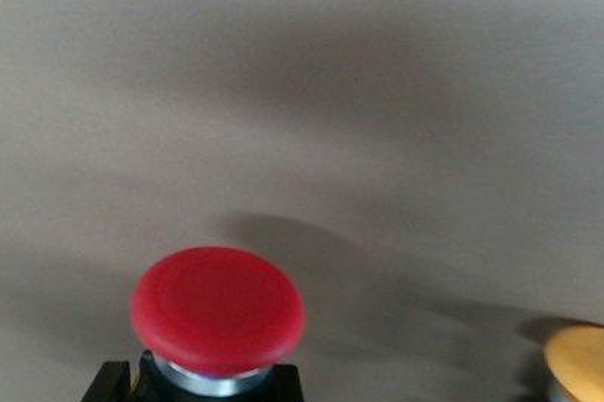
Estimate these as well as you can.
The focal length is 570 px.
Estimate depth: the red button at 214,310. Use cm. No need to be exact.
13

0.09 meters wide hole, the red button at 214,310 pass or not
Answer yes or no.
Yes

